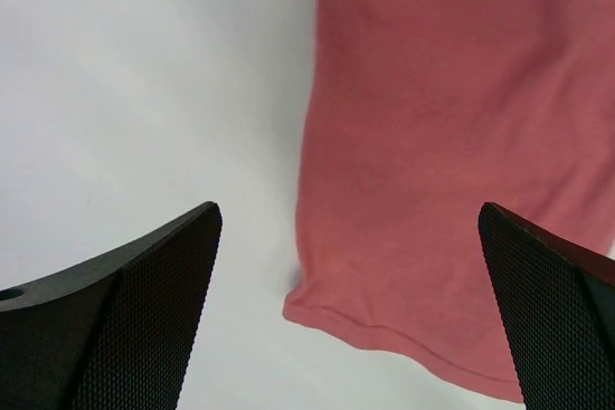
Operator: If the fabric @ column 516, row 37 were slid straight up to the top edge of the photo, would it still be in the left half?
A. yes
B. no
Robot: B
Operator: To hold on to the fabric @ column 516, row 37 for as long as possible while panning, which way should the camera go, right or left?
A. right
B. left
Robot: A
